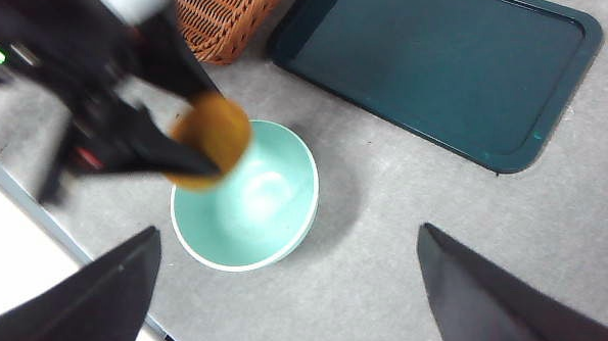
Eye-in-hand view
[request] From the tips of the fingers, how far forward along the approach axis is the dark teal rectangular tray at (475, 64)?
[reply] 0.290m
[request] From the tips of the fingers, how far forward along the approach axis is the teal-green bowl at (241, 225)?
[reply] 0.239m
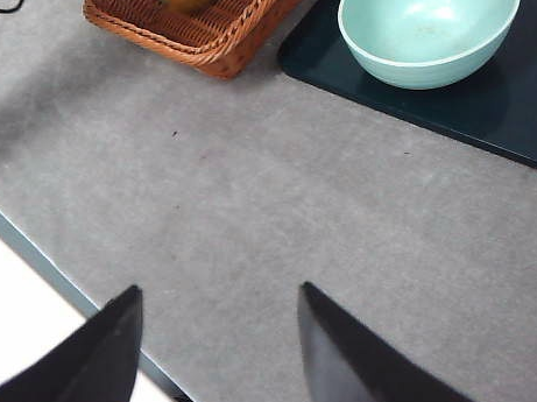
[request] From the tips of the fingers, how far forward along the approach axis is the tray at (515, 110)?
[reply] 0.253m
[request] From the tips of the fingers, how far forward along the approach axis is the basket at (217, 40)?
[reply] 0.324m
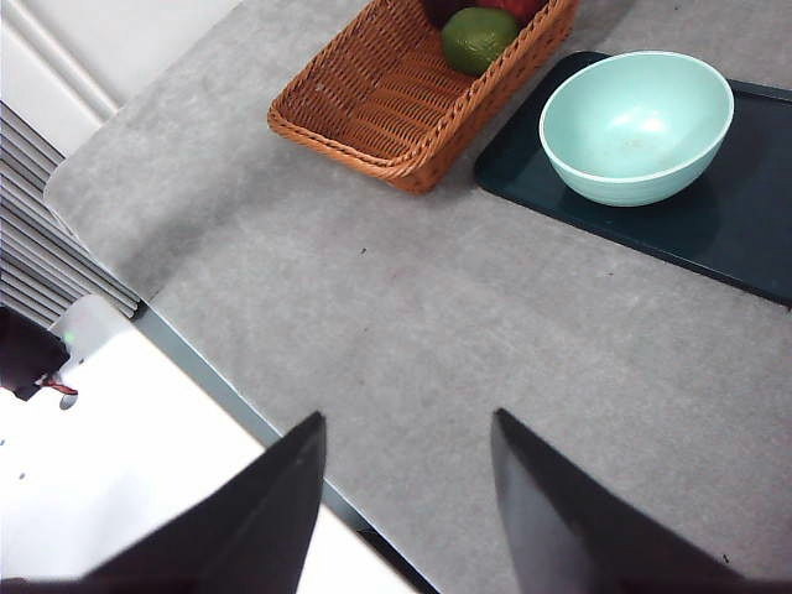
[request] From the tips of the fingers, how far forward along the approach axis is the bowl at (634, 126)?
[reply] 0.334m
